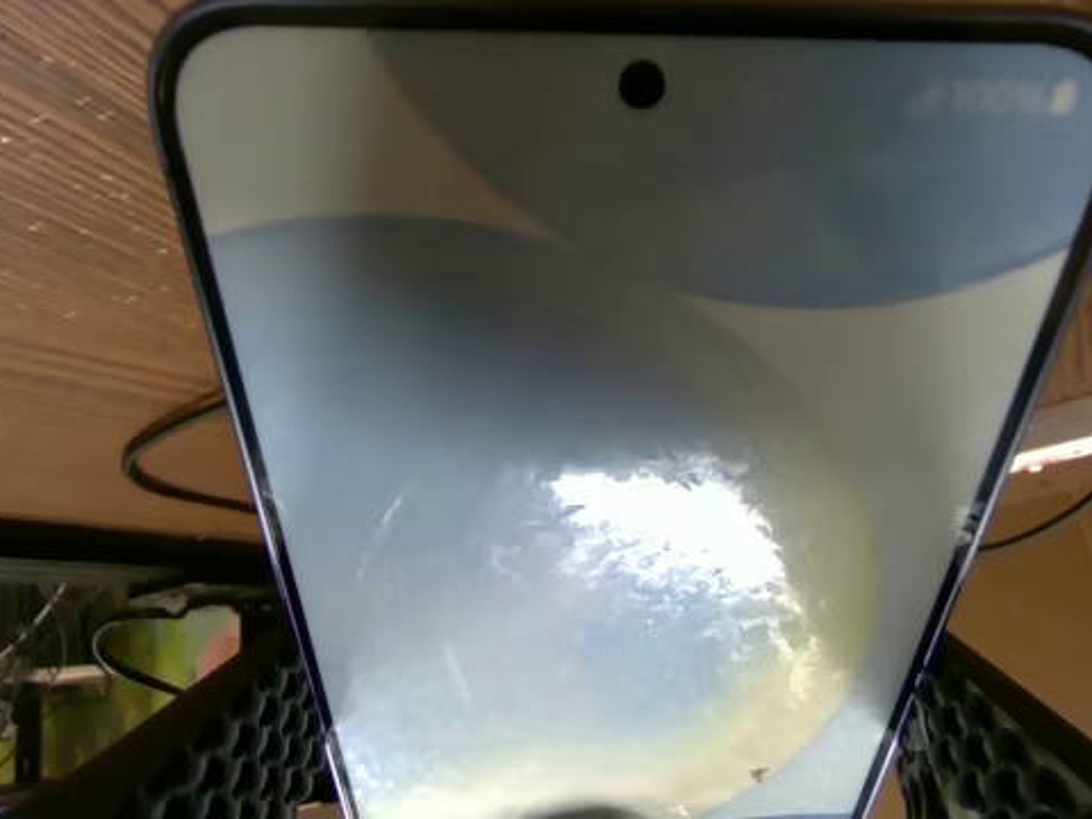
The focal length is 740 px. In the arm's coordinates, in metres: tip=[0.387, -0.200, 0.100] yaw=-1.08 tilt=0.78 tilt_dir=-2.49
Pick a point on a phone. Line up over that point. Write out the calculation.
Phone: at (638, 260)
Spot straight below the gripper: (579, 672)
Offset right in the picture ≈ 0.010 m
Offset up in the picture ≈ 0.046 m
Picture right, in the arm's axes = (cos(yaw), sin(yaw)) = (cos(-1.08), sin(-1.08)) = (0.471, -0.882)
Picture up, in the arm's axes = (-sin(yaw), cos(yaw)) = (0.882, 0.471)
Move = offset right × picture right + offset up × picture up = 0.010 × (0.471, -0.882) + 0.046 × (0.882, 0.471) = (0.045, 0.013) m
Target = tip + move = (0.387, -0.200) + (0.045, 0.013) = (0.432, -0.187) m
Distance to move = √(0.045² + 0.013²) = 0.047 m
Lined up before the move (within 0.02 m)? 0.047 ≥ 0.02, so no
